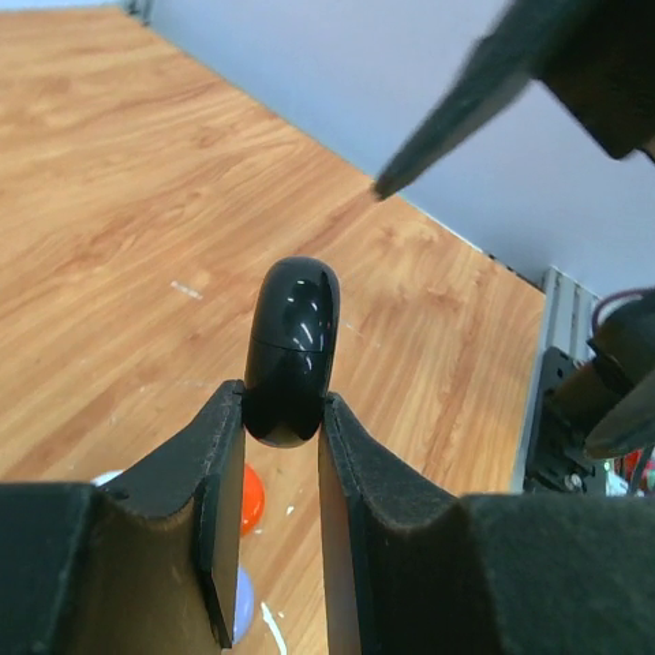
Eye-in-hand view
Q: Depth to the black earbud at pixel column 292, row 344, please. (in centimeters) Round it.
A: Its depth is about 12 centimeters.
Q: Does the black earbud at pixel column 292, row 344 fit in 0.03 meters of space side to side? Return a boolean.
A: true
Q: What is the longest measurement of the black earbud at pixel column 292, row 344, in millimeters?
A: Looks like 45 millimeters.
